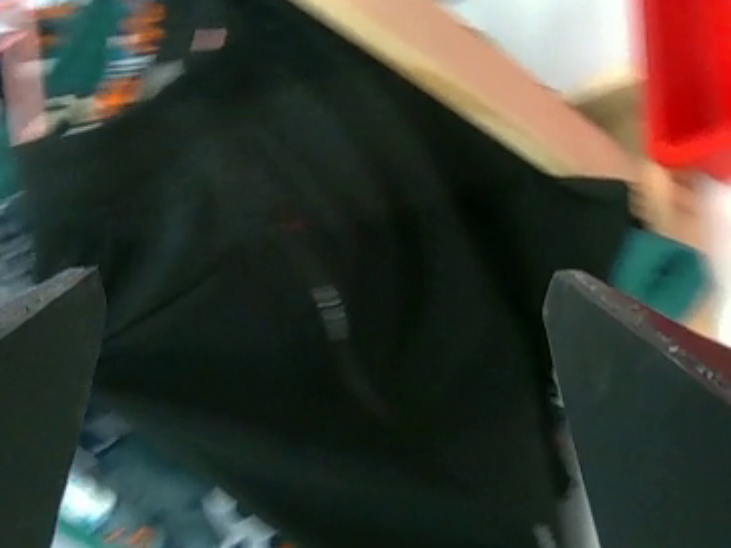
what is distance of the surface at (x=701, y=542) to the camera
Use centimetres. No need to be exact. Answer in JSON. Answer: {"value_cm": 10}
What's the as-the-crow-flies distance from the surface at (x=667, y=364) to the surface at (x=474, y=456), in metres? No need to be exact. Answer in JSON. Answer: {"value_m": 0.38}
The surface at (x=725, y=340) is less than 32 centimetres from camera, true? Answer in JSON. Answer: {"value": false}
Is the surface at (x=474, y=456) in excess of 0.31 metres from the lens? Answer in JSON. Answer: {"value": true}
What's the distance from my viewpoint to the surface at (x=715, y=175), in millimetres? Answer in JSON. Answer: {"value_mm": 538}
